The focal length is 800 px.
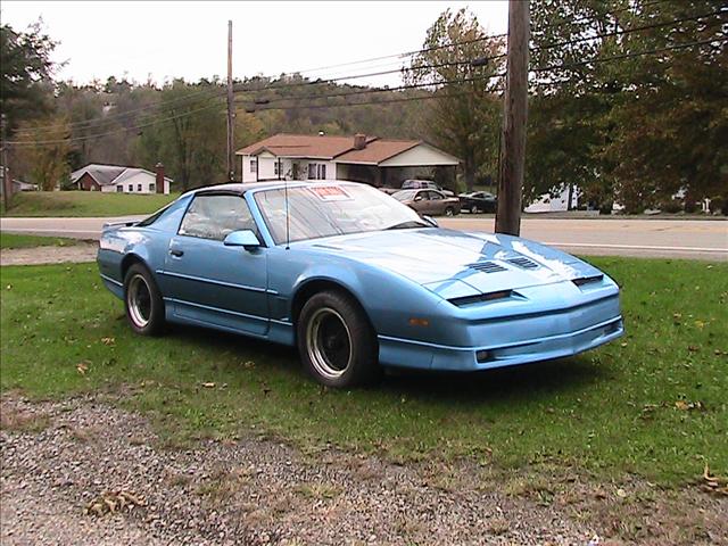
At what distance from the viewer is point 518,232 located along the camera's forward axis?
7.89m

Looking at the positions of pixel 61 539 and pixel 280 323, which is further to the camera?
pixel 280 323

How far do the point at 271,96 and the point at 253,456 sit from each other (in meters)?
45.0

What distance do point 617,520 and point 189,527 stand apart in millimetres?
1855

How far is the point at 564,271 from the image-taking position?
513 centimetres

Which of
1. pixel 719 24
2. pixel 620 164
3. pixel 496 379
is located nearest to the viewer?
pixel 496 379

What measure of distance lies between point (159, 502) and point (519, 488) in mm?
1732

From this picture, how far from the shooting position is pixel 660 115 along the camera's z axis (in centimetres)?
2038

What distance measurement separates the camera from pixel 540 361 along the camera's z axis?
4609 millimetres

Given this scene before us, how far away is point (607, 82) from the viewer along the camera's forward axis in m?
35.9

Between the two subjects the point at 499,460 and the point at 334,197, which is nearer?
the point at 499,460

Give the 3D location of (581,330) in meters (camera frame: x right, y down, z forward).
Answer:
(1.32, 0.35, 4.82)

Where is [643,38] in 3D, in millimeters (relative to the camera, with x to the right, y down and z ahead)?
(8835, -7431, 25219)

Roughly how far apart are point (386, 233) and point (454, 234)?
0.53m

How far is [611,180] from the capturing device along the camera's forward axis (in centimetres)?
3312

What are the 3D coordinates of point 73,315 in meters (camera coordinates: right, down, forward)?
(-3.10, 0.45, 8.50)

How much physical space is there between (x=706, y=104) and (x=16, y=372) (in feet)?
53.9

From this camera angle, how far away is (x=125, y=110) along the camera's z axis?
194 ft

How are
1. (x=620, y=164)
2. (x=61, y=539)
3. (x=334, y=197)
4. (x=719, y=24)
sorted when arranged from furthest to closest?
(x=620, y=164)
(x=719, y=24)
(x=334, y=197)
(x=61, y=539)

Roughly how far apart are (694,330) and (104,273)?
5381mm

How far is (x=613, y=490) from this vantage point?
3.47 meters

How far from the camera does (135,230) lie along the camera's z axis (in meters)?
7.30
